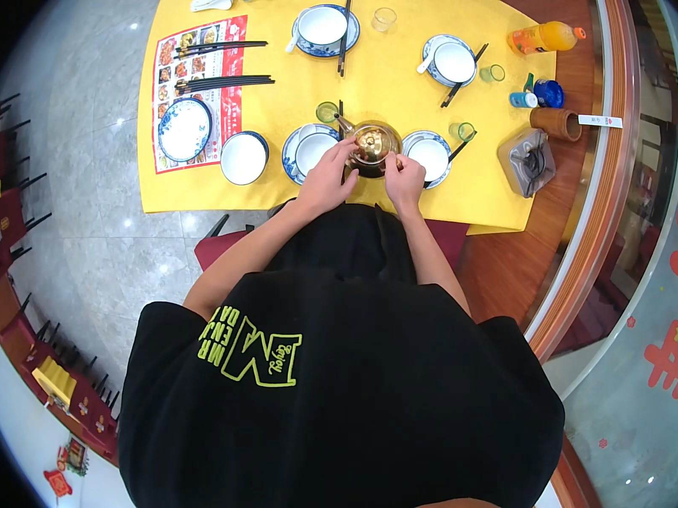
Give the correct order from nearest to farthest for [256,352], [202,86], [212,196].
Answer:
1. [256,352]
2. [202,86]
3. [212,196]

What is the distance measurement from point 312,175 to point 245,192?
27.2 cm

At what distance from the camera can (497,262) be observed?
3.078ft

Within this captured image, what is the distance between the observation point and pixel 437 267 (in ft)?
1.506

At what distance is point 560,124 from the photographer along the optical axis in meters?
0.461

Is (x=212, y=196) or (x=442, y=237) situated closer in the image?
(x=212, y=196)

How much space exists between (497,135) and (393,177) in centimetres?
44.9

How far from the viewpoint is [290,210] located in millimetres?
435

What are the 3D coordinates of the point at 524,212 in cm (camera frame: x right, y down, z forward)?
(64.8, -15.4, 74.1)

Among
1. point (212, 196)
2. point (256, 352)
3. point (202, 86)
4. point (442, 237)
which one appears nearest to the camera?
point (256, 352)

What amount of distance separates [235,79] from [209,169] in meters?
0.252

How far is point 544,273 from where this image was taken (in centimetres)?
67.8

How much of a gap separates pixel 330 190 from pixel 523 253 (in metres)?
0.764

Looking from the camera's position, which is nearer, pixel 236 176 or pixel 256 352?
pixel 256 352

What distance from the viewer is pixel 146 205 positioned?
0.637 metres

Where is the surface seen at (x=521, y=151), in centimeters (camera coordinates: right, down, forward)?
(51.7, -30.5, 57.2)

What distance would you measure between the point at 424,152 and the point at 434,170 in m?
0.058

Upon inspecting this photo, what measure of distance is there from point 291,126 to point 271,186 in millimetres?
165

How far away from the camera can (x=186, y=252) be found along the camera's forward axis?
1.551m

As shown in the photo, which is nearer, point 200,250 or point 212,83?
point 212,83

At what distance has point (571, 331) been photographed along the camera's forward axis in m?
0.897

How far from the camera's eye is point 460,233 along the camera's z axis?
107.6 cm

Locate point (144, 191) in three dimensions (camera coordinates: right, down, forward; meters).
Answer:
(-0.601, -0.191, 0.615)
